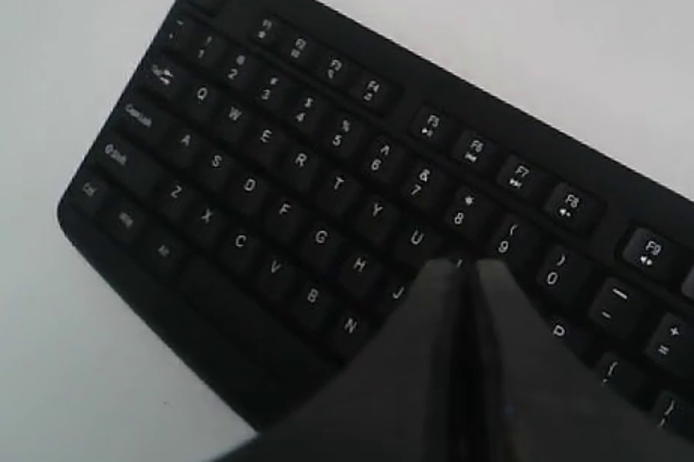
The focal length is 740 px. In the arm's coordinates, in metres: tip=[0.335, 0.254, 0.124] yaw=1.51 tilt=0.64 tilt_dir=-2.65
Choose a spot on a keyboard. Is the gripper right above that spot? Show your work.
Keyboard: at (283, 161)
Going straight down, the gripper lands at: (590, 321)
Offset right in the image ≈ -0.118 m
Offset up in the image ≈ 0.056 m
Image right, in the arm's axes = (cos(yaw), sin(yaw)) = (cos(1.51), sin(1.51)) = (0.061, 0.998)
Image up, in the arm's axes = (-sin(yaw), cos(yaw)) = (-0.998, 0.061)
Move = offset right × image right + offset up × image up = -0.118 × (0.061, 0.998) + 0.056 × (-0.998, 0.061) = (-0.063, -0.114) m
New position = tip + move = (0.335, 0.254) + (-0.063, -0.114) = (0.272, 0.140) m
Distance to move = √((-0.063)² + (-0.114)²) = 0.130 m
Lined up (within 0.02 m)? 0.130 ≥ 0.02, so no
